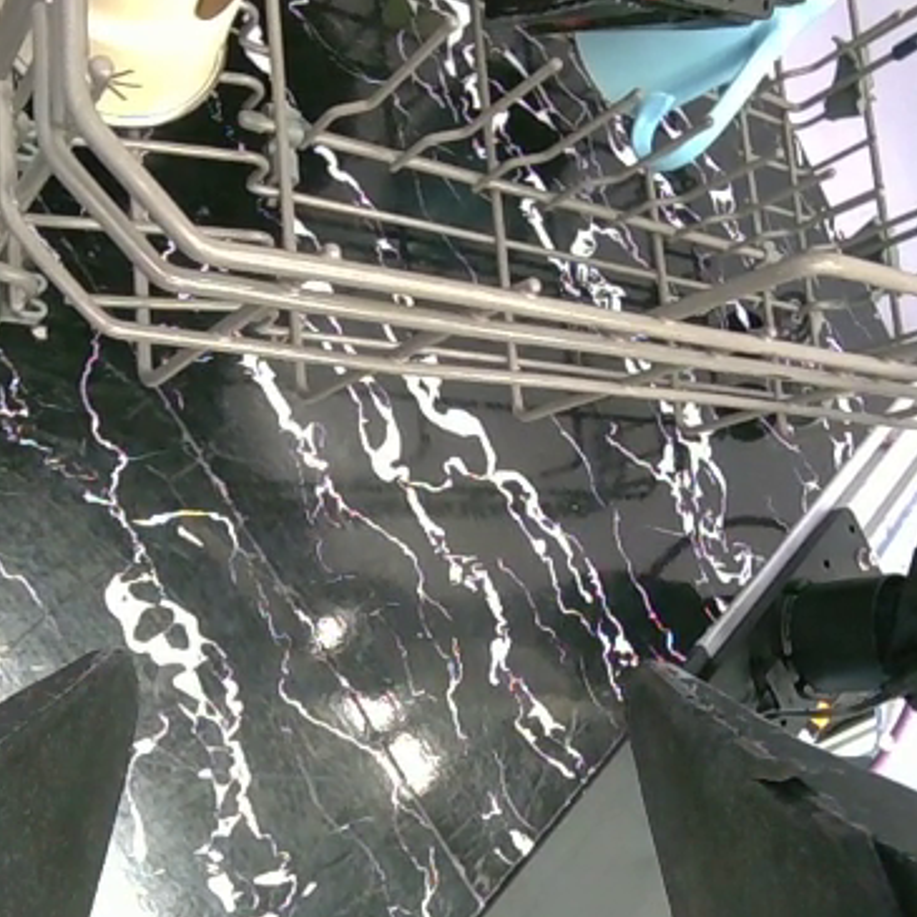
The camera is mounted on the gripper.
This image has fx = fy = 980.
Operator: How much do the fingers need to go left or right to get in line with the light-blue cup? Roughly is fine.
Robot: right: 5 inches
